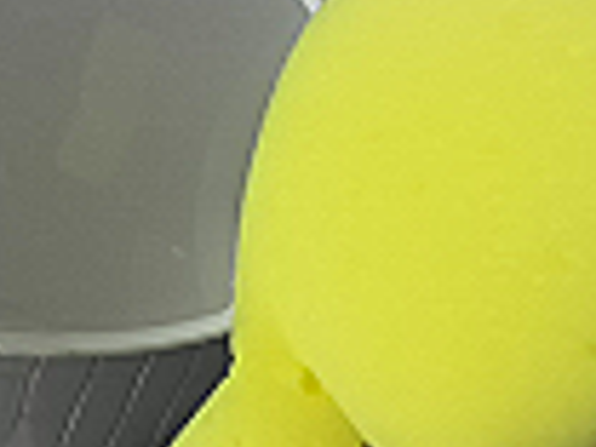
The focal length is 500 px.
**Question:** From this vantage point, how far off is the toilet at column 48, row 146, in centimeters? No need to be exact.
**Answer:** About 38 centimeters from the camera.

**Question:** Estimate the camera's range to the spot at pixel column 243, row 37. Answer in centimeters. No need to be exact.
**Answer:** The camera is 40 centimeters from the spot at pixel column 243, row 37.

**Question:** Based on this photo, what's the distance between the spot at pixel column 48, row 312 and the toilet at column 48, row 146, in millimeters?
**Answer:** That's roughly 129 millimeters.

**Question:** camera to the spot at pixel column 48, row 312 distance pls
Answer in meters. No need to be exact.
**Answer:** It's about 0.40 meters away.

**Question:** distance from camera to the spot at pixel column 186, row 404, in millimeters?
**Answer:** Around 913 millimeters.

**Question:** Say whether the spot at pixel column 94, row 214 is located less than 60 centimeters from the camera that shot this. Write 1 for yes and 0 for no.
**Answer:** 1

